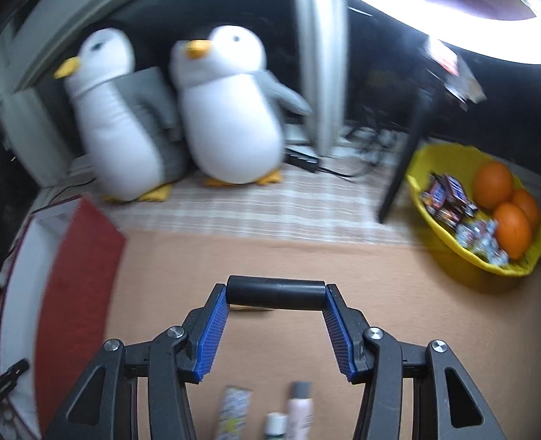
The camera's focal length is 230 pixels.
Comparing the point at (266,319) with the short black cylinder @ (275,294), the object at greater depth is the point at (266,319).
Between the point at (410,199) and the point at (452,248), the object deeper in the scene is the point at (410,199).
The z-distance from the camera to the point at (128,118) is 22.6 cm.
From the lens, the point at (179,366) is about 5.8 cm away.
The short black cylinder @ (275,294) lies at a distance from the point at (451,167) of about 32.6 cm.
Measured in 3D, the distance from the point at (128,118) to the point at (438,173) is 42.8 cm.
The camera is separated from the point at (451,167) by 25.3 cm.
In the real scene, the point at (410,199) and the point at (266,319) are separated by 23.3 cm, point to point.
